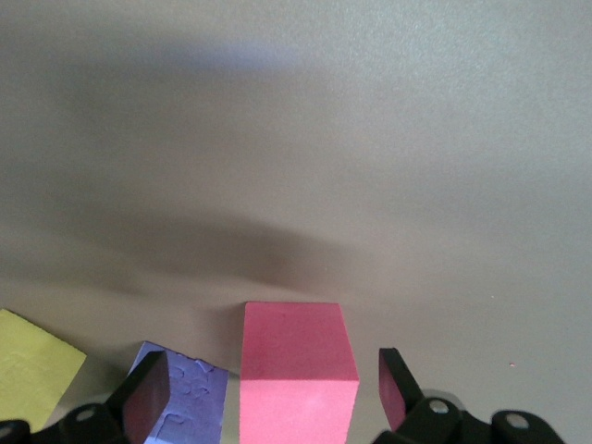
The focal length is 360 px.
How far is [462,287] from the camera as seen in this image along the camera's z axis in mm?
223

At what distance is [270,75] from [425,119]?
7.9 cm

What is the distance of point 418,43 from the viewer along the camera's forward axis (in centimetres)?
16.3

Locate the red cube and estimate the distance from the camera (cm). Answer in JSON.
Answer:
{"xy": [299, 364], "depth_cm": 18.0}

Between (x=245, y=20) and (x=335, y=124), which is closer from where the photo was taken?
(x=245, y=20)

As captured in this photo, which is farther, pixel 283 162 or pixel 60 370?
pixel 60 370

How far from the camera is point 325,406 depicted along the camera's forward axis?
18.0cm

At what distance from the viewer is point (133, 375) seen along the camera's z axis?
0.13 meters

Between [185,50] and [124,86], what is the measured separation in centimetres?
3.4

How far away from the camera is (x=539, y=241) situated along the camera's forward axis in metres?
0.21

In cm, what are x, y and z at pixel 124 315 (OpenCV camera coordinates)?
(-10.9, 5.8, 22.3)

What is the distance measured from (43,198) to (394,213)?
189mm

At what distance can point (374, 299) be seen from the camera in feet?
0.74

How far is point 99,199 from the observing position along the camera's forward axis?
0.621 ft

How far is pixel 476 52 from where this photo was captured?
0.17 metres

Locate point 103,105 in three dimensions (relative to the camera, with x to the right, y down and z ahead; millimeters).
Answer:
(-93, -56, 169)

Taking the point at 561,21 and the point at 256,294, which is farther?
the point at 256,294

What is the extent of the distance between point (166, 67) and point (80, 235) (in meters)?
0.10
